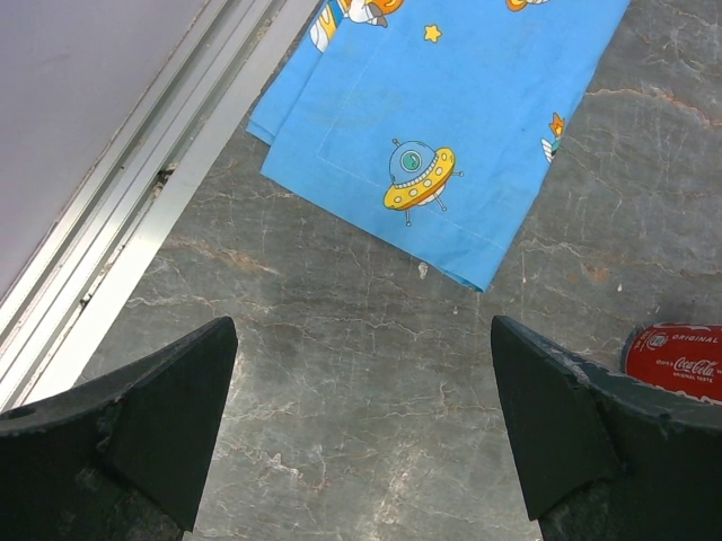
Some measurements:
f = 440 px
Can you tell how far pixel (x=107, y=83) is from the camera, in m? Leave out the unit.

0.252

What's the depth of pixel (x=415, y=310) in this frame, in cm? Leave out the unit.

28.3

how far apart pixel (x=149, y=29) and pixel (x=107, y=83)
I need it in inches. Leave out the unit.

1.6

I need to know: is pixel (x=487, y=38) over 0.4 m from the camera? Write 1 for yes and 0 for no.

0

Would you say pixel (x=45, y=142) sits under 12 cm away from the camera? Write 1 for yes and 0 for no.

0

